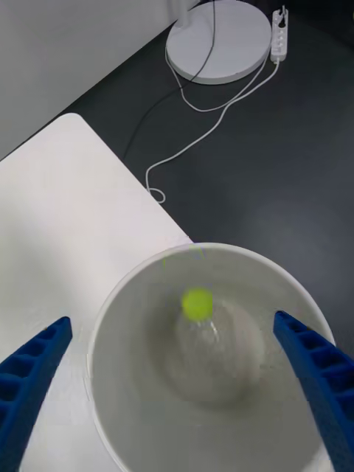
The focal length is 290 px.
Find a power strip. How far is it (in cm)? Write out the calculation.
Pixel: (280, 20)
Edge pixels: (272, 34), (286, 34)
Size in pixels = 286 - 272 = 14 px
True size ≈ 7.6 cm
Distance = focal length · true size / size in pixels = 290 · 7.6 / 14 = 157.4 cm
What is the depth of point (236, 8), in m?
1.639
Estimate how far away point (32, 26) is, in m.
1.236
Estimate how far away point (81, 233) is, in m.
0.553
